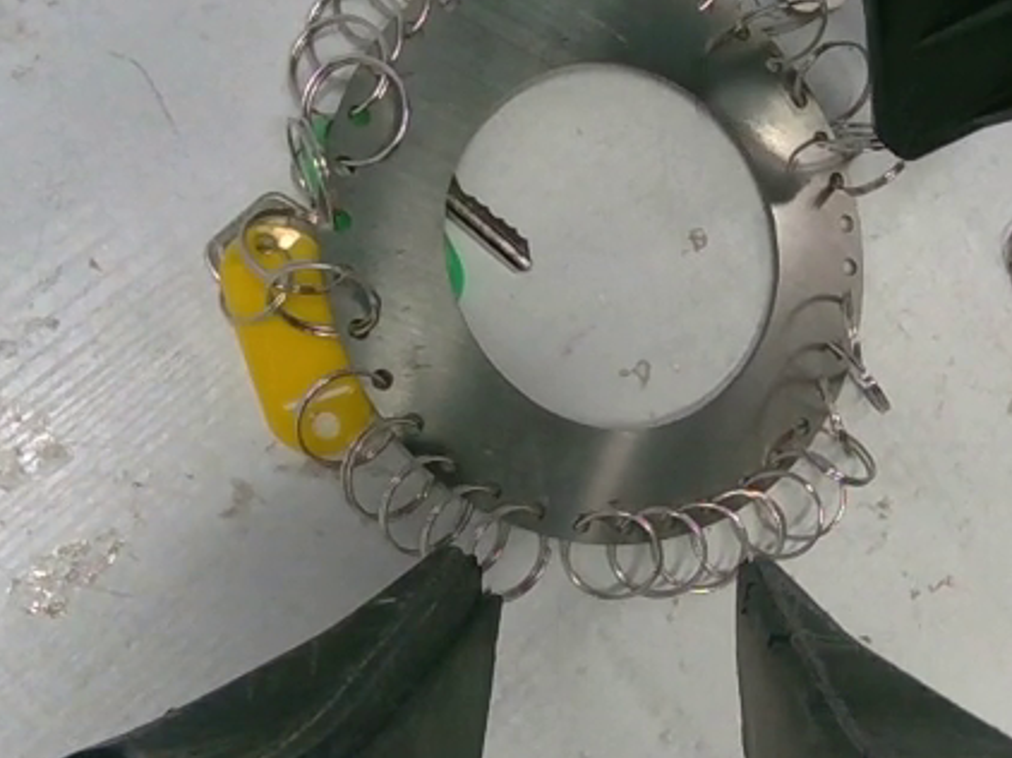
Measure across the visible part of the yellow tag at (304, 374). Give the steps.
True span ≈ 5.2 cm
Endpoints: (252, 223), (333, 459)
Span in the image = √((333 - 252)² + (459 - 223)²) = 250 px
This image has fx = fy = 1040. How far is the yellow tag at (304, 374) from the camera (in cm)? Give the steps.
Distance = focal length · true span / span in the image = 1040 · 5.2 / 250 = 21.6 cm
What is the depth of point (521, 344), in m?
0.241
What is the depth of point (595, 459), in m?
0.247
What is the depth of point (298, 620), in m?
0.220
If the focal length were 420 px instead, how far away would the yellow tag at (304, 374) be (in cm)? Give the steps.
Distance = focal length · true span / span in the image = 420 · 5.2 / 250 = 8.7 cm
